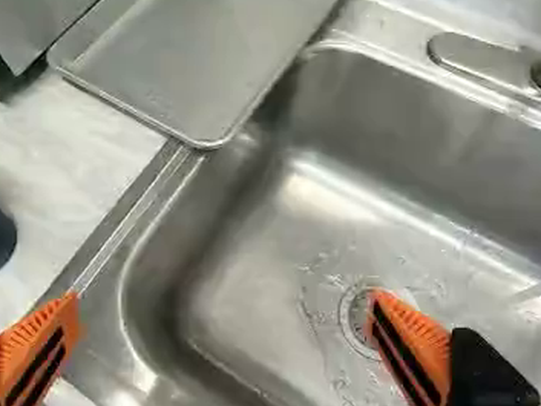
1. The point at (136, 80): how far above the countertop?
Measured up from the countertop, the point at (136, 80) is at 0.0 centimeters.
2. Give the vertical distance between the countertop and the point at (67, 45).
Relative to the countertop, the height of the point at (67, 45) is 2.0 centimeters.
